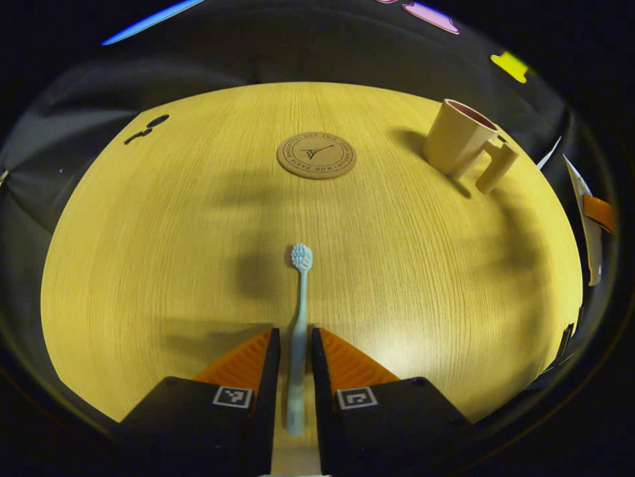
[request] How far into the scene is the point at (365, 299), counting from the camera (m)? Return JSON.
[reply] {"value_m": 0.154}
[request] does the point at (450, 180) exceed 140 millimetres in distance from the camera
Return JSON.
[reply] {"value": true}
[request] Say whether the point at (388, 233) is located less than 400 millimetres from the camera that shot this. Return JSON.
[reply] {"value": true}
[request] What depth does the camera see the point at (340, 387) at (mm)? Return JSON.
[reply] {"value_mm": 74}
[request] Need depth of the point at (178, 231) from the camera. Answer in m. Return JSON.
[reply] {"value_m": 0.168}
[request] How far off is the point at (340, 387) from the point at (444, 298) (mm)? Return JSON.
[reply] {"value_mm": 134}
